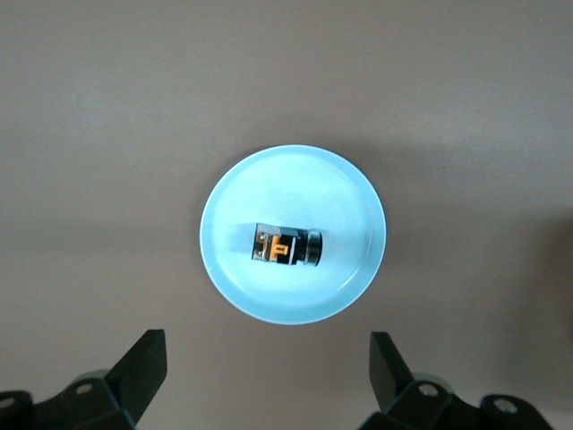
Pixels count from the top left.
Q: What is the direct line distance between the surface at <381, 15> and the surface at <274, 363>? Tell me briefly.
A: Approximately 15.0 in.
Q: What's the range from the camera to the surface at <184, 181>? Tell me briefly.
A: That's 13.7 in.
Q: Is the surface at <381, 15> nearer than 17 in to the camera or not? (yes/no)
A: yes
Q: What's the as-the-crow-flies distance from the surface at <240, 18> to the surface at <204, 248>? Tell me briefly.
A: They're about 8.6 in apart.
